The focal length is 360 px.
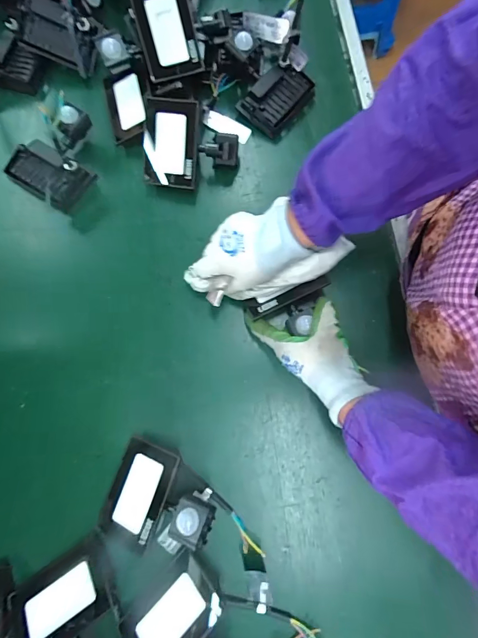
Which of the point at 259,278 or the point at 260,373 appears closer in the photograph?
the point at 259,278

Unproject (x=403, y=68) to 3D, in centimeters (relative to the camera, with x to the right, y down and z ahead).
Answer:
(13.3, -20.1, 27.9)

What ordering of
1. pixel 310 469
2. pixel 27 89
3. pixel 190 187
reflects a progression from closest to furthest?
pixel 310 469
pixel 190 187
pixel 27 89

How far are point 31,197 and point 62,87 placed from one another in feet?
0.663

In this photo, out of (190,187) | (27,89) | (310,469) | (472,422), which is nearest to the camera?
(472,422)

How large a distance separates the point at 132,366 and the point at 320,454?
0.864 ft

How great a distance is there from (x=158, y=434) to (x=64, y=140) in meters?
0.431

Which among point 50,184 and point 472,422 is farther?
point 50,184

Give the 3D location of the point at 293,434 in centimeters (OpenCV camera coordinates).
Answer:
(6.8, 14.5, 45.5)

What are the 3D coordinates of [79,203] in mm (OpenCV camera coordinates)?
(-235, -170, 531)

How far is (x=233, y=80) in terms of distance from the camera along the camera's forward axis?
55.7 centimetres

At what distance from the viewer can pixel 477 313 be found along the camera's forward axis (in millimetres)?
286

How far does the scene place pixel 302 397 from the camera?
473 mm

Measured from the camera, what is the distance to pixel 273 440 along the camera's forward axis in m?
0.452

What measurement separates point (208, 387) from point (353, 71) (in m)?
0.542

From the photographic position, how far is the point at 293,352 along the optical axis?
40.1 centimetres

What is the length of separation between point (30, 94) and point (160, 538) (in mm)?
673

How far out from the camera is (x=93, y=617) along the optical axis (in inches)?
15.44

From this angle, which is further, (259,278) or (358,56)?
(358,56)

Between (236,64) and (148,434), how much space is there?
0.562m

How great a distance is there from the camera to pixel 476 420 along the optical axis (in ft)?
1.163

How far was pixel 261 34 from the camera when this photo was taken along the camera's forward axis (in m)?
0.489

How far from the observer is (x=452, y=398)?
0.370m
